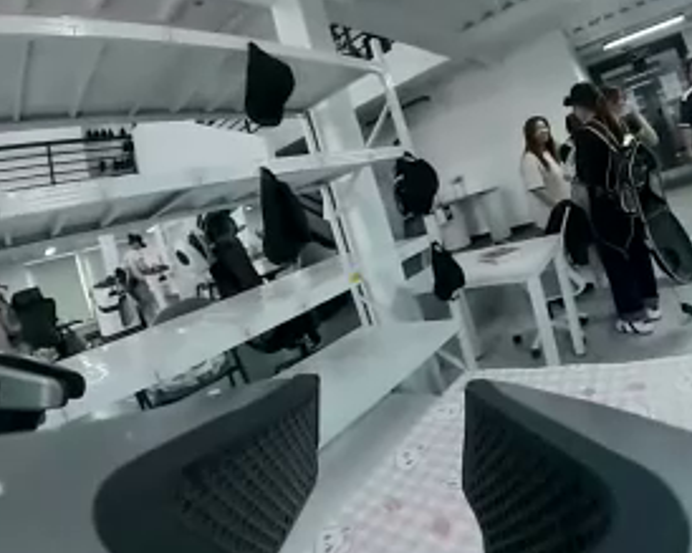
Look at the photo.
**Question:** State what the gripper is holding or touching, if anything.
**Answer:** The gripper's jaws are open and there is nothing between them.

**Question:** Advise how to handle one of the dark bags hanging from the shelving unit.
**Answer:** Grip the bag near its top and lift it gently clear of the rack so that it doesn't snag.

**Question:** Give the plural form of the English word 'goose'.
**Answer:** Geese

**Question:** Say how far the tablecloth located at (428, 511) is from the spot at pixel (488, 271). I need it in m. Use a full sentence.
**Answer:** A straight line from the tablecloth located at (428, 511) to the spot at pixel (488, 271) would be 1.32 m long.

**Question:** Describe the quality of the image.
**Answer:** The image is rather soft and blurry, with muted colours and a tilted view.

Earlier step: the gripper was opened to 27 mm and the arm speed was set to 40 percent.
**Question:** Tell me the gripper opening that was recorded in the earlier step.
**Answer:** 27 mm

